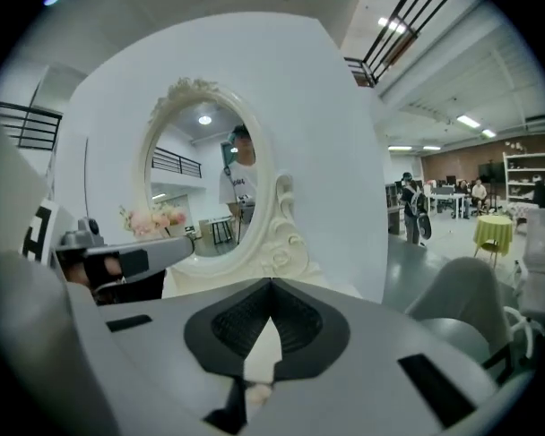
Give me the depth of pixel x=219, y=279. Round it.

16 inches.

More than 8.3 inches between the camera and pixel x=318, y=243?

Yep.

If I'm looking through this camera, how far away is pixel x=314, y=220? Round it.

16 inches.

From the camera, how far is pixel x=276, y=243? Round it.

15 inches.

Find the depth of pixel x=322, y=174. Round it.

15 inches.

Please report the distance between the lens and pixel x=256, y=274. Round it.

16 inches.

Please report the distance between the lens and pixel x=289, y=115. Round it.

14 inches.

